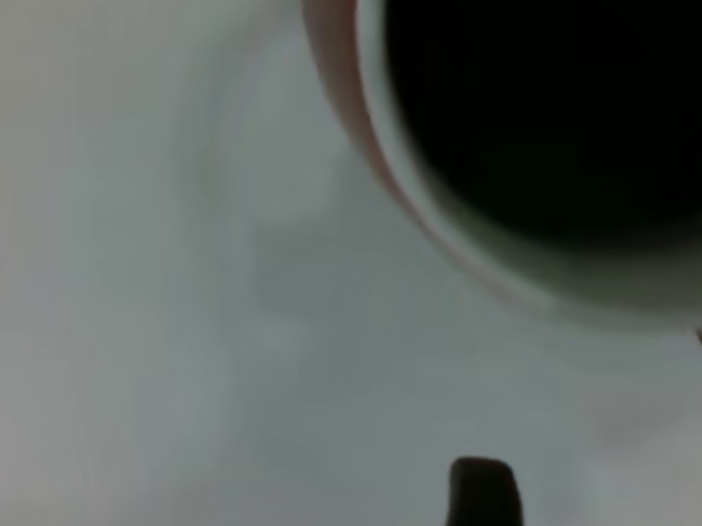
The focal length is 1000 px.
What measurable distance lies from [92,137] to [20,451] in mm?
82

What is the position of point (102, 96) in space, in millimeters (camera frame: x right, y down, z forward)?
(-54, -37, 221)

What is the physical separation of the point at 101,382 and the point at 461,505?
0.152 metres

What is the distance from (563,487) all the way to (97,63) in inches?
6.13

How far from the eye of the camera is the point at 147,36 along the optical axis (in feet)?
0.712

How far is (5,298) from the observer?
0.235 metres

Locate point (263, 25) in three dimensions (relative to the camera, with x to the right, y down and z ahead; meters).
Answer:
(-0.019, -0.052, 0.218)

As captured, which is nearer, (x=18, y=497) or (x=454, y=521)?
(x=454, y=521)

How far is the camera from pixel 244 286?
0.237m

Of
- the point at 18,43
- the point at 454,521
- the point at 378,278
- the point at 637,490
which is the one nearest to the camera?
the point at 454,521

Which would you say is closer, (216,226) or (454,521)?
(454,521)

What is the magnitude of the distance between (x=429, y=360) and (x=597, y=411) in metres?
0.046

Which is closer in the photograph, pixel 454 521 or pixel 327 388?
pixel 454 521

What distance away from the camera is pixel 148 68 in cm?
21.9

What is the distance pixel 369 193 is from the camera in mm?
231

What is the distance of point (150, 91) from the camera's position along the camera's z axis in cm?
22.1

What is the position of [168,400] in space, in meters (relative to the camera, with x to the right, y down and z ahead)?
(-0.045, 0.034, 0.246)

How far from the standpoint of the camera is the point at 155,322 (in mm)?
239

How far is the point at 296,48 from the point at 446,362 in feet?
0.278

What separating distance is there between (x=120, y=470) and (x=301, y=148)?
9.4 cm

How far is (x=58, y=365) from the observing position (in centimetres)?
24.2

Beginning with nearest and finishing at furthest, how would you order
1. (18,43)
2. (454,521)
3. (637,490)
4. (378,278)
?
(454,521) < (18,43) < (378,278) < (637,490)

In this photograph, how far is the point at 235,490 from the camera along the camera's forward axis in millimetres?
256
